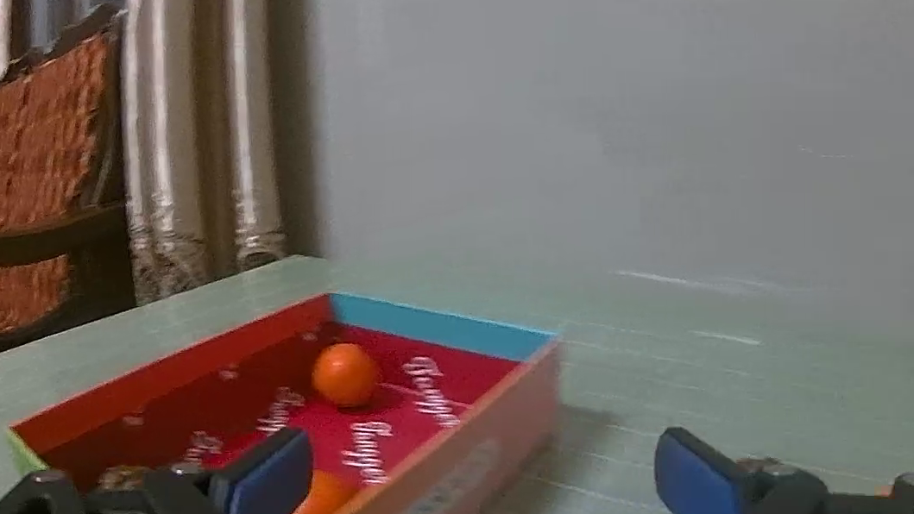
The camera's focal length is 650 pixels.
### For someone standing in front of the camera and facing it, is the shallow red-lined box at (192, 405) to their right or left?
right

### If you cut the photo in half but wanted to keep the part of the shallow red-lined box at (192, 405), which half would you throw away, right or left?
right

